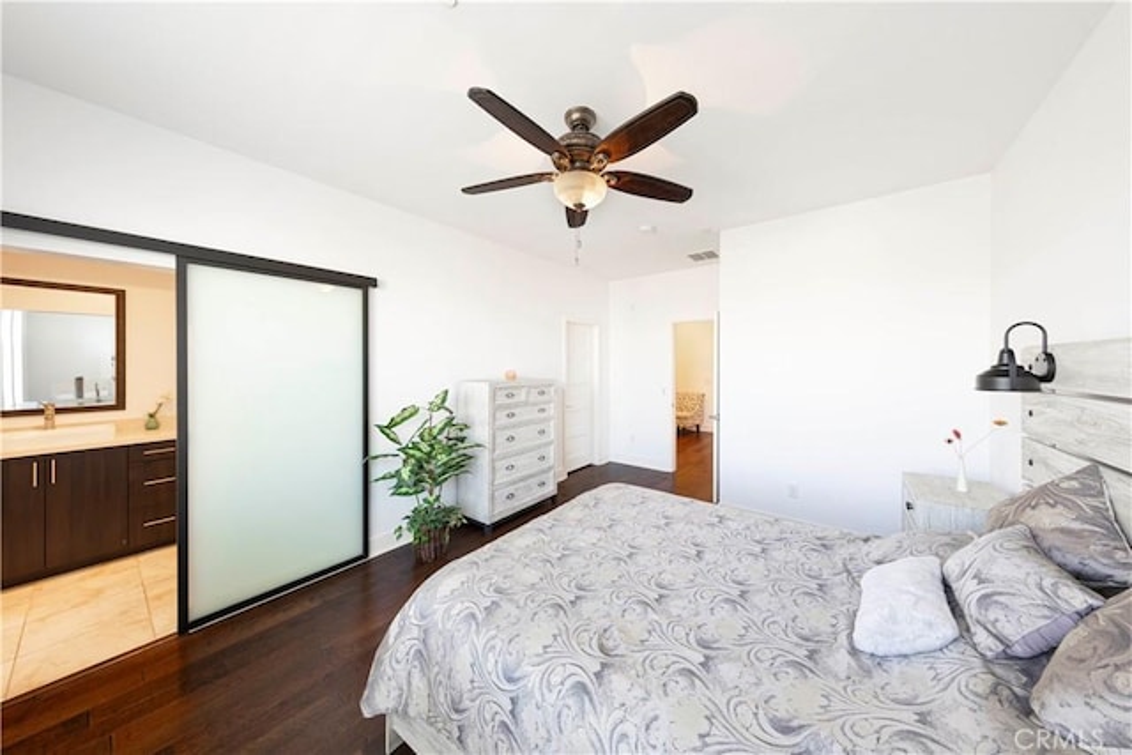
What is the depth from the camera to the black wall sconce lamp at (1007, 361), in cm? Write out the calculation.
Opposite edges: (975, 376), (1055, 376)
Actual size across the view ≈ 34.4 cm
Size in the image = 1055 - 975 = 80 px
Focal length ≈ 380 px
Depth = focal length · actual size / size in the image = 380 · 34.4 / 80 = 163.4 cm
